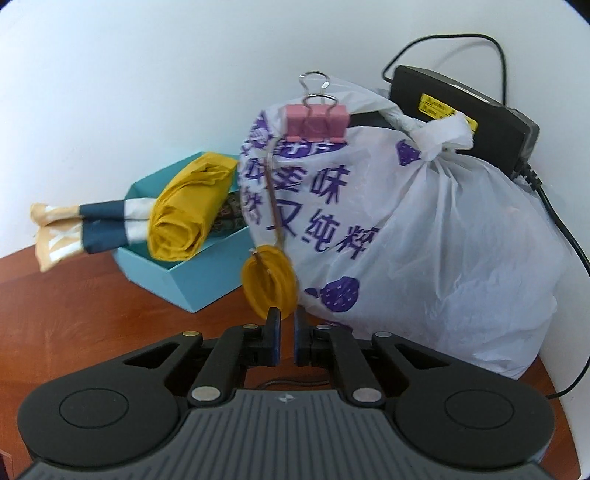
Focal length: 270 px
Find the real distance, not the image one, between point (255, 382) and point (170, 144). approximately 37.8 centimetres
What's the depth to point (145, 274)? approximately 27.9 centimetres
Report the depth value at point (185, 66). approximately 31.9 centimetres
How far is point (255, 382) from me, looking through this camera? approximately 23.4 centimetres
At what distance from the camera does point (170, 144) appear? approximately 40.1 centimetres
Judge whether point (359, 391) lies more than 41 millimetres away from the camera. yes
